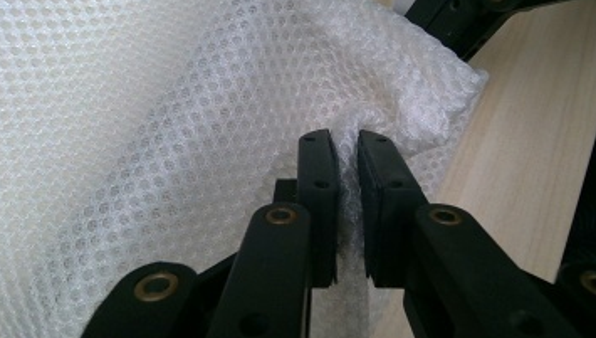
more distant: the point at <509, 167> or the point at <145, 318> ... point at <509, 167>
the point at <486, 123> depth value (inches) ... 5.7
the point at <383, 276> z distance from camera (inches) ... 3.3
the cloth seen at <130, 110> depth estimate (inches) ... 5.0
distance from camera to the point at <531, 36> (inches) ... 6.0
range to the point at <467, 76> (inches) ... 3.9
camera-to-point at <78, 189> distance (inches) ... 4.6
